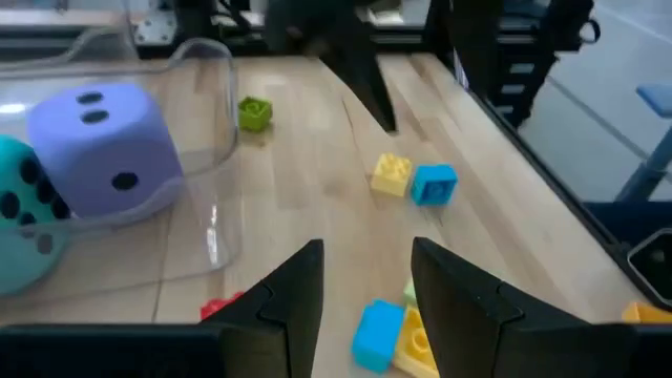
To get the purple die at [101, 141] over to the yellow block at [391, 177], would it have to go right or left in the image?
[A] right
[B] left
A
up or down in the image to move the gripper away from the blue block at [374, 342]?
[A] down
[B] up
B
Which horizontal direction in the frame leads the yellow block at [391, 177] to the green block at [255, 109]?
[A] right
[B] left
B
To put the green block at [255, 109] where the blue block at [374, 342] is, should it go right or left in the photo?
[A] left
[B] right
B
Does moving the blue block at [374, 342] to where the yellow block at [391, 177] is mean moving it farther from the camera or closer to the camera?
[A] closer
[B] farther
B
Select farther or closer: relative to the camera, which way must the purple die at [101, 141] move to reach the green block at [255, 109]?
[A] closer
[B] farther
B
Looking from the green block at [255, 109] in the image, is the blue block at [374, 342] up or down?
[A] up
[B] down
B
